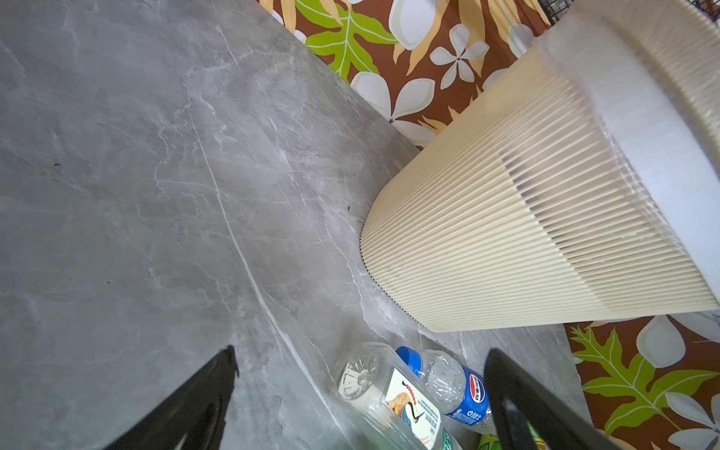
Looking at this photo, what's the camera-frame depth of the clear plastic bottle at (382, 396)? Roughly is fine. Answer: About 20 cm.
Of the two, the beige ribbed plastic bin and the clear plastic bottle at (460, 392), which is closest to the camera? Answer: The beige ribbed plastic bin.
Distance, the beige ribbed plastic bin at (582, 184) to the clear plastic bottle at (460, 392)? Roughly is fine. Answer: About 22 cm.
